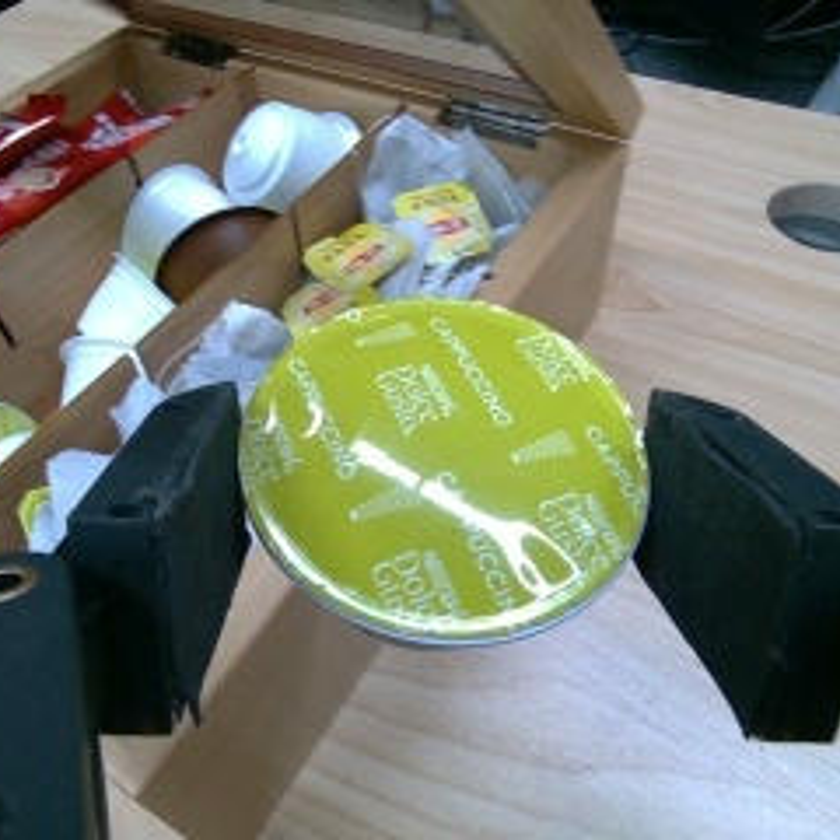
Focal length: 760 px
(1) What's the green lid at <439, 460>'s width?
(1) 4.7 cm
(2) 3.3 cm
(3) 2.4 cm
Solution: 1
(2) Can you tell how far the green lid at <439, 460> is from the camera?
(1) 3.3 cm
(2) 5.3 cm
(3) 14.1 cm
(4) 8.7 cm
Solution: 4
